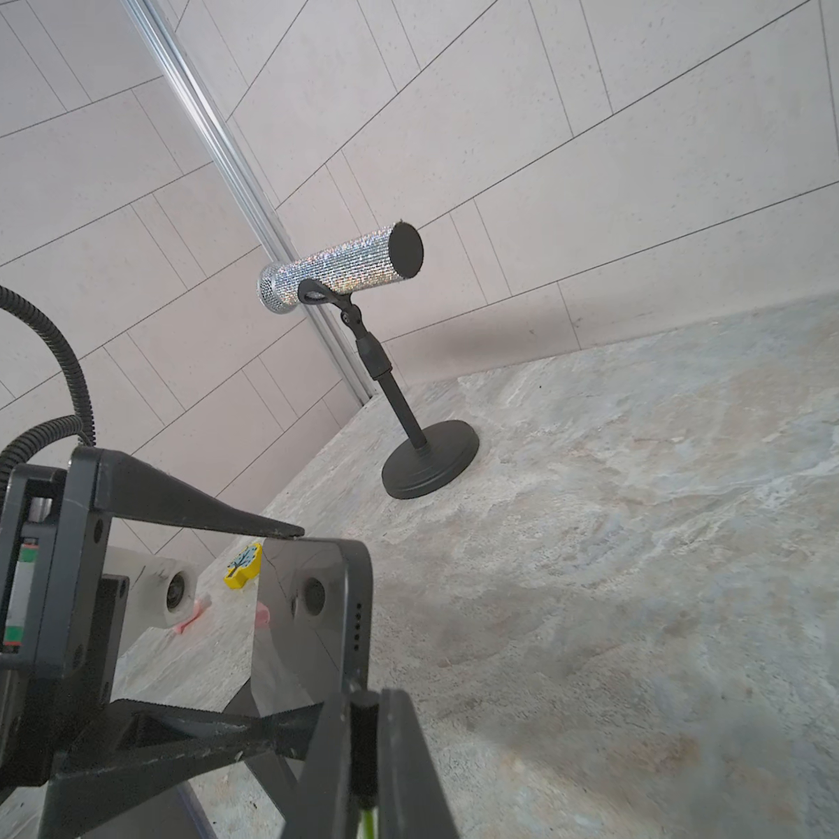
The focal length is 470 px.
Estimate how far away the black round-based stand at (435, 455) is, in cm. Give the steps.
Actual size ≈ 11.2 cm
Endpoints: (385, 487), (475, 432)
Size in pixels = √((475 - 385)² + (487 - 432)²) = 105 px
Distance from the camera = focal length · actual size / size in pixels = 470 · 11.2 / 105 = 50.1 cm
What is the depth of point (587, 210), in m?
0.474
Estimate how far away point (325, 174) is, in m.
0.656
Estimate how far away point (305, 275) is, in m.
0.438
